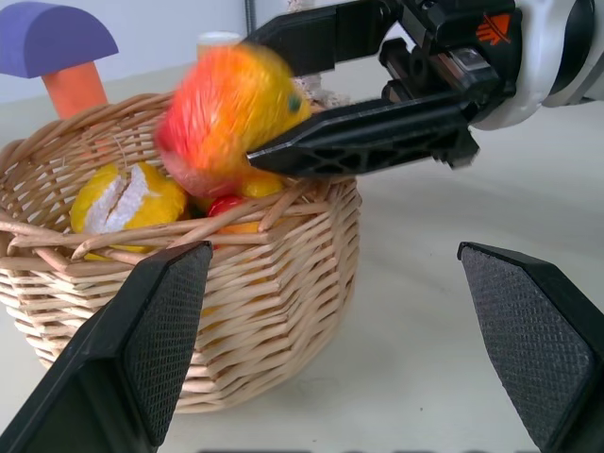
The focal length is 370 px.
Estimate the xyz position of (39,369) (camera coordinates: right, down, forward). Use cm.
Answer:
(-14.4, 7.8, 20.1)

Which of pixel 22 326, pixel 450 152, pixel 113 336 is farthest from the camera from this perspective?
pixel 22 326

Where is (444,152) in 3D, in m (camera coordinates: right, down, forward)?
(0.051, -0.027, 0.132)

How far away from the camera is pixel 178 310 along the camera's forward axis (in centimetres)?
8.1

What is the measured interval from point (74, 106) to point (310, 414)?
1.203 ft

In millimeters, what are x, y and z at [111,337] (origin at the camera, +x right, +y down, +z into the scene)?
(-31, 18, 61)

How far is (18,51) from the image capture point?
315 mm

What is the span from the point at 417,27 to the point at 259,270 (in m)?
0.108

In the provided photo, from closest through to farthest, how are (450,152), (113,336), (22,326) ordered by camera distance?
1. (113,336)
2. (450,152)
3. (22,326)

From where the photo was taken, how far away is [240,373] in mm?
164

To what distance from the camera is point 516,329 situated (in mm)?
77

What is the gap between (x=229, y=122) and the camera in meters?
0.135

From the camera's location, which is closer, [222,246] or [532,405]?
[532,405]

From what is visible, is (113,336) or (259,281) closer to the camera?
(113,336)

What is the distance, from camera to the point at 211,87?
0.449 feet

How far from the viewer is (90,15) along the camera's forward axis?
1.153 feet

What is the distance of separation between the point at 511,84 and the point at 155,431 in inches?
5.96

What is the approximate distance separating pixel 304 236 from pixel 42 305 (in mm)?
108

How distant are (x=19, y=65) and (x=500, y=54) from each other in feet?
1.239

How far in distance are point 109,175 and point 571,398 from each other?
0.854 ft

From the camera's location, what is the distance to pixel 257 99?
134 mm

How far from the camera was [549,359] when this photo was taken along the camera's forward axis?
6.7cm
